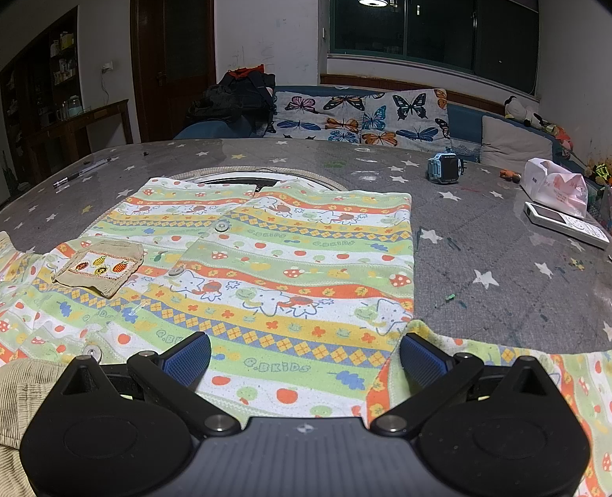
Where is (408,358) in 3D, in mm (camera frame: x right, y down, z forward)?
(45, 47, 114)

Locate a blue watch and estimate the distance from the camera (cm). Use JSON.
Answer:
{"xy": [445, 168], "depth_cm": 36.2}

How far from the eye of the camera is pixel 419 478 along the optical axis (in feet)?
0.118

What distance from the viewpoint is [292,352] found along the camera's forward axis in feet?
0.475

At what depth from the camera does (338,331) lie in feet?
0.506

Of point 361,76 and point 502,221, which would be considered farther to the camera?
point 361,76

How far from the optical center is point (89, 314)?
162 millimetres

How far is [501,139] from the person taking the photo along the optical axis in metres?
1.528

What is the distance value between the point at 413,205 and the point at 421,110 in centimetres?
165.0

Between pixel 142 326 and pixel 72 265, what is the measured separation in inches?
5.12

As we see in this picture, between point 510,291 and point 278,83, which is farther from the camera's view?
point 278,83

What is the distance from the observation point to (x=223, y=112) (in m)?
1.434

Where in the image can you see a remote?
(565,225)

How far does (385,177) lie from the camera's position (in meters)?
0.376

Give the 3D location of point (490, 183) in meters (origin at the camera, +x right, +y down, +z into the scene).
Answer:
(0.299, -0.110, 0.399)

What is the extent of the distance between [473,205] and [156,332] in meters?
0.358

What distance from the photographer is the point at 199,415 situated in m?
0.055

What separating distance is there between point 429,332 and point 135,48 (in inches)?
116.46

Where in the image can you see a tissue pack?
(555,187)

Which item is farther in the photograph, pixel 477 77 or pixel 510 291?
pixel 477 77
